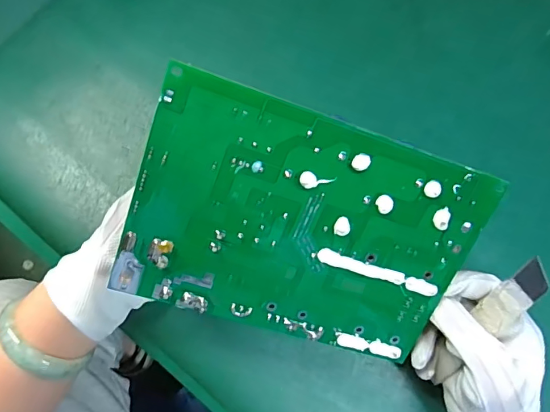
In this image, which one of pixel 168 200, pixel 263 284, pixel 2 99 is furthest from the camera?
pixel 2 99

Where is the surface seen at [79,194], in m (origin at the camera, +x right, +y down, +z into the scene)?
(-0.156, -0.009, 0.356)

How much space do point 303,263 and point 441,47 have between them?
262 mm

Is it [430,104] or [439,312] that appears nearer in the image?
[439,312]

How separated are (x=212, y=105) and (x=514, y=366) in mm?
229

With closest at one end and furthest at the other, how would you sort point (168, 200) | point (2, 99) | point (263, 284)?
1. point (168, 200)
2. point (263, 284)
3. point (2, 99)

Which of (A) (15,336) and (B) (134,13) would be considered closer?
(A) (15,336)

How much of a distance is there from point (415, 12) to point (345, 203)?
0.25m

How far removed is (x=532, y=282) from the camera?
0.833 feet

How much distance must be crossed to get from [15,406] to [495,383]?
0.31m

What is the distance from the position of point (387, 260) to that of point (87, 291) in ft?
0.61

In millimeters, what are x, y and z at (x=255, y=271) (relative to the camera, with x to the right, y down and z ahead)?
(-11, 39, 268)

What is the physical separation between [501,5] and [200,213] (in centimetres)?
35.2

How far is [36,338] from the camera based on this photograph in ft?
0.95

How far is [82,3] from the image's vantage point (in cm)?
39.8

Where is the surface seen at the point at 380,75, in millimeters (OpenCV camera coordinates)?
(93, -116, 400)

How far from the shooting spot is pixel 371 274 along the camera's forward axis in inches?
10.84

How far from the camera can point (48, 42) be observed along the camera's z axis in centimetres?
38.9

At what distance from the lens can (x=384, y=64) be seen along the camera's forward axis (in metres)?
0.40

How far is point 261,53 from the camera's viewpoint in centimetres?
39.2

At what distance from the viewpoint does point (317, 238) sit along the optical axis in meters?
0.26

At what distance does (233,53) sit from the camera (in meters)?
0.39
